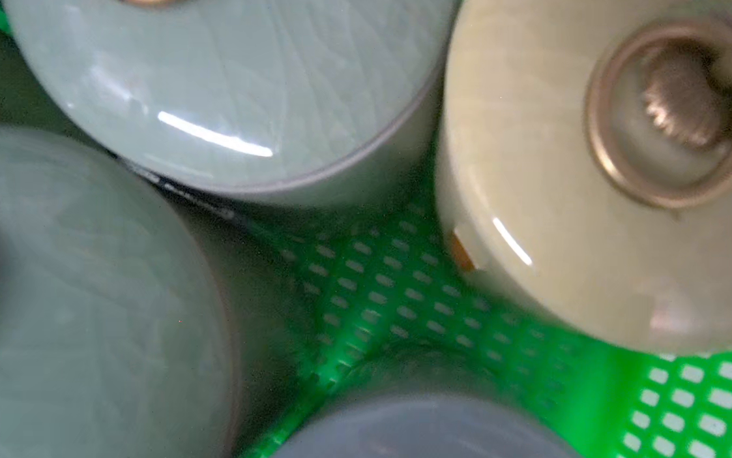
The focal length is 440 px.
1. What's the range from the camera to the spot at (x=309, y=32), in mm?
74 mm
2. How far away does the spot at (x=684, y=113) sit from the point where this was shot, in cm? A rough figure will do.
6 cm
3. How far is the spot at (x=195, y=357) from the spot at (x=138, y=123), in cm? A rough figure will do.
4 cm
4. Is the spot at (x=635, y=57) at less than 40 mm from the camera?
Nope
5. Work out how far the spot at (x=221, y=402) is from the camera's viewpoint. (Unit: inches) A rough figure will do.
3 in
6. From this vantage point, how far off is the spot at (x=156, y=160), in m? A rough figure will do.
0.08 m
